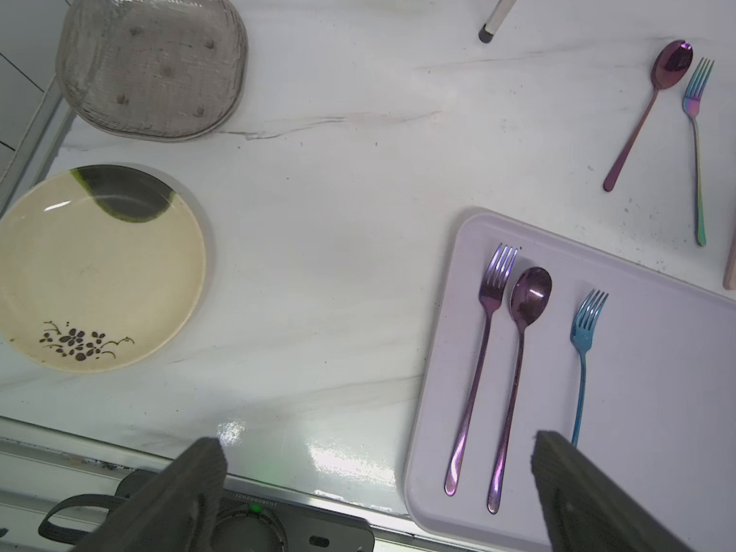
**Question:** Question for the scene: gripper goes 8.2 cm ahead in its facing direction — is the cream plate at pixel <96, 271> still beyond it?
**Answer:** yes

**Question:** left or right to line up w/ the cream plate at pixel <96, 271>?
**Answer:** left

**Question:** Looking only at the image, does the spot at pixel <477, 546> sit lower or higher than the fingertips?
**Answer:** lower

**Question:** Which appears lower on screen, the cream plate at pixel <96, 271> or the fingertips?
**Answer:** the fingertips

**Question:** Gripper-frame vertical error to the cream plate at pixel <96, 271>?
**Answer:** down by 3.3 cm

